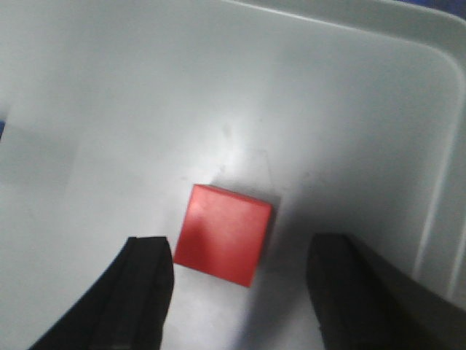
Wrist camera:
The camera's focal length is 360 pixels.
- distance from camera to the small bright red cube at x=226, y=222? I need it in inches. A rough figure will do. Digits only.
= 6
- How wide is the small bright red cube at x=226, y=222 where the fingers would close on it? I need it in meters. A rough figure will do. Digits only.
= 0.03
